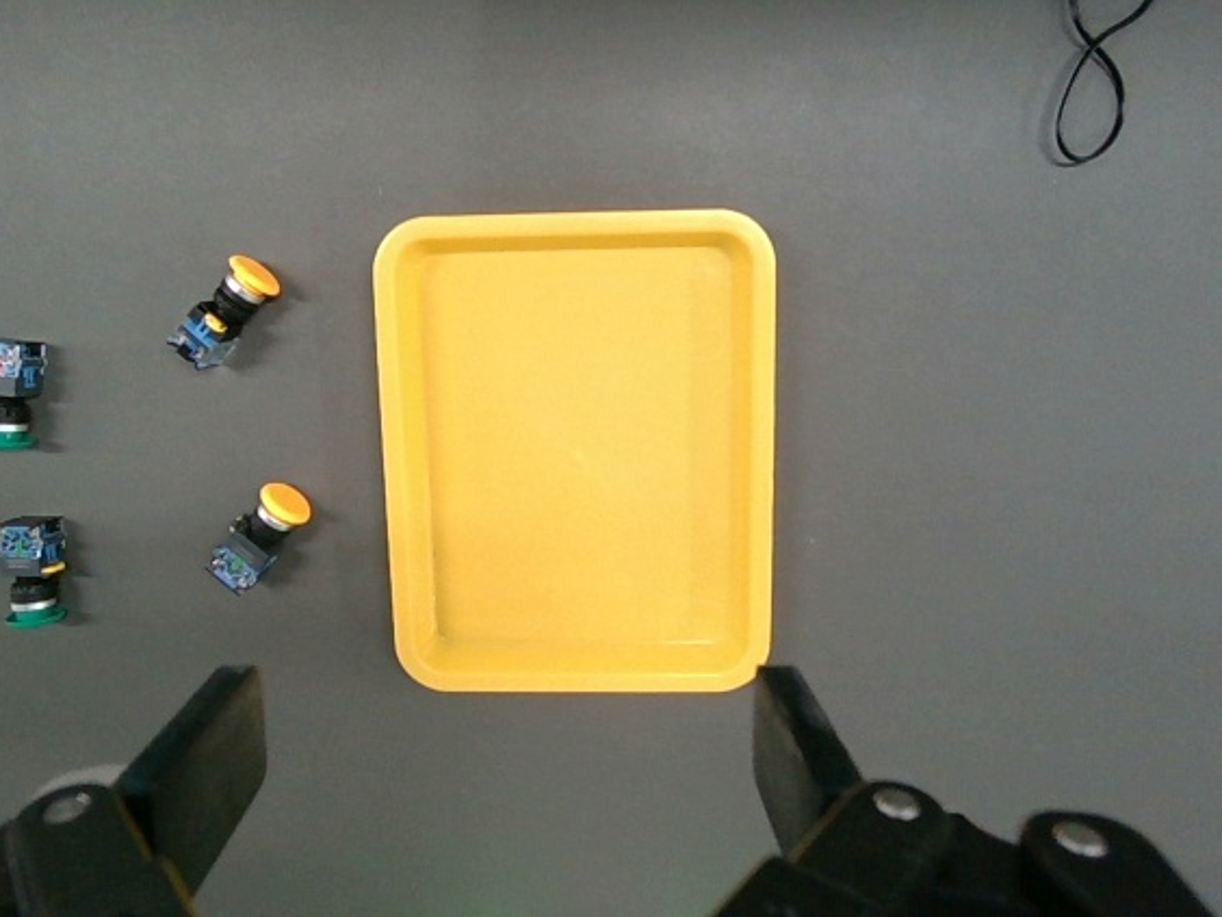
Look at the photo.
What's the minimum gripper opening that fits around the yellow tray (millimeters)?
265 mm.
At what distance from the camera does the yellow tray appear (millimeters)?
589 mm.
